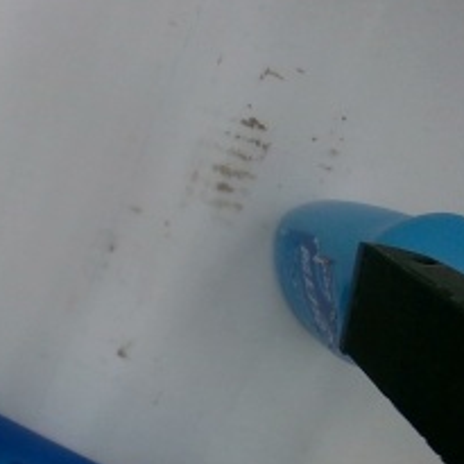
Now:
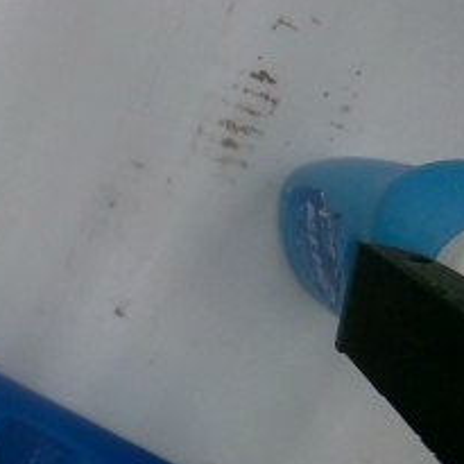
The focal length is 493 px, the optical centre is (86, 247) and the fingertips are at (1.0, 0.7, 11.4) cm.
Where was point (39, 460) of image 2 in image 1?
out of view
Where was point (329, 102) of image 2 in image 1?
[317, 147]
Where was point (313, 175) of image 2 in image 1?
[306, 218]
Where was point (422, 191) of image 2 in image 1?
[417, 240]
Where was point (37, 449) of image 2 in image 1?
out of view
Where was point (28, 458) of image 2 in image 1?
out of view
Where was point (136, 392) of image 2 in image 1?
[141, 433]
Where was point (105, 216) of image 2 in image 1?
[104, 260]
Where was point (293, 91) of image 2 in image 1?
[282, 137]
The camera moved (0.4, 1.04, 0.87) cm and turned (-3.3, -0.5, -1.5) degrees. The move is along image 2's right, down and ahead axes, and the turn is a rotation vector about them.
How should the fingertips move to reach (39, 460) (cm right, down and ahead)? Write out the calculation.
Same point in image 1: out of view, so can't triangulate
Depth ≈ 29.2 cm
Right of the camera = (x − centre x) × depth / focal length = (39 − 86) × 29.2 / 493 = -2.8 cm
Down from the camera = (y − centre y) × depth / focal length = (460 − 247) × 29.2 / 493 = 12.6 cm
From the fingertips = (right, down, depth) − fingertips = (-2.8, 12.6, 29.2) − (1.0, 0.7, 11.4) = (-3.8, 11.9, 17.8) cm
Would the fingertips close on that exact spot? no
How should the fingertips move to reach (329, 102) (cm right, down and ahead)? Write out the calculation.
Same point in image 1: (317, 147)
Lens distortion: small
With the camera's turn undone = (317, 147) rotated by (3.3, 0.5, 1.5) degrees = (328, 123)
Shift in y = 123 − 102 = 21 px
Pixels from centre = 123 − 247 = -124 px
Depth = (focal length × move down − pixels from centre × move ahead) / shift = (493 × 1.04 − (-124) × 0.87) / 21 = (512.72 − (-107.88)) / 21 = 620.6 / 21 = 29.6 cm
Right of the camera = (x − centre x) × depth / focal length = (329 − 86) × 29.6 / 493 = 14.6 cm
Down from the camera = (y − centre y) × depth / focal length = (102 − 247) × 29.6 / 493 = -8.7 cm
From the fingertips = (right, down, depth) − fingertips = (14.6, -8.7, 29.6) − (1.0, 0.7, 11.4) = (13.6, -9.4, 18.2) cm
Would the fingertips close on that exact spot? no
